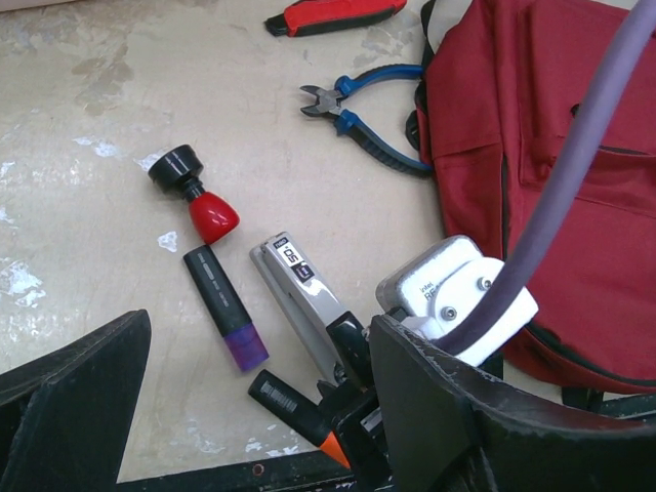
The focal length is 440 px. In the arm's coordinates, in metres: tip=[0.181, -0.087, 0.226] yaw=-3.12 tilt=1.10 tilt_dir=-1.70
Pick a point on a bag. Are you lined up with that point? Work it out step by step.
Bag: at (615, 337)
Where the gripper would land if it went straight down: (189, 340)
Offset right in the image ≈ 0.367 m
Offset up in the image ≈ 0.004 m
Image right, in the arm's axes = (cos(yaw), sin(yaw)) = (cos(-3.12), sin(-3.12)) = (-1.000, -0.022)
Image up, in the arm's axes = (-sin(yaw), cos(yaw)) = (0.022, -1.000)
Move = offset right · image right + offset up · image up = 0.367 · (-1.000, -0.022) + 0.004 · (0.022, -1.000) = (-0.367, -0.012) m
New position = tip + move = (0.181, -0.087) + (-0.367, -0.012) = (-0.186, -0.099) m
Length of the move = √((-0.367)² + (-0.012)²) = 0.367 m
Lined up (within 0.02 m)? 0.367 ≥ 0.02, so no
